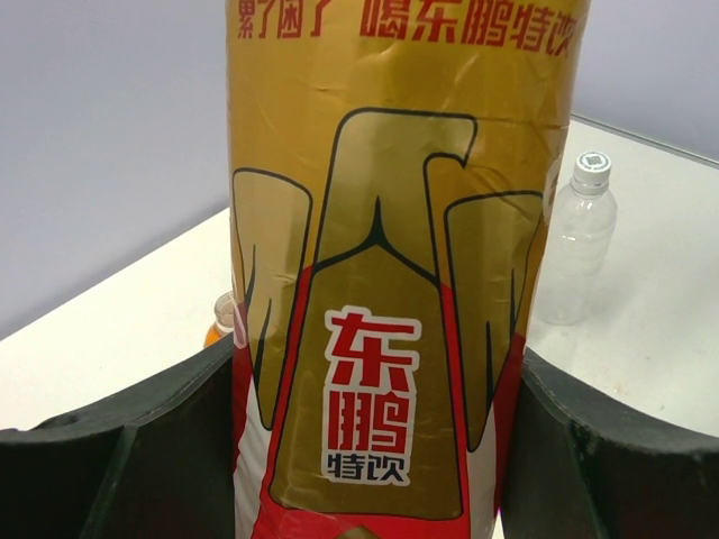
Which sits further from the lens, point (438, 395) or point (611, 90)? Point (611, 90)
How far back is point (160, 54) relative to point (273, 65), as seen by the camera? 54.1cm
What distance is point (510, 233) from the camera at? 8.2cm
Is point (44, 28) farther from the camera than point (356, 241), or is it the other way around? Point (44, 28)
dist point (273, 65) to point (510, 233)? 4.8cm
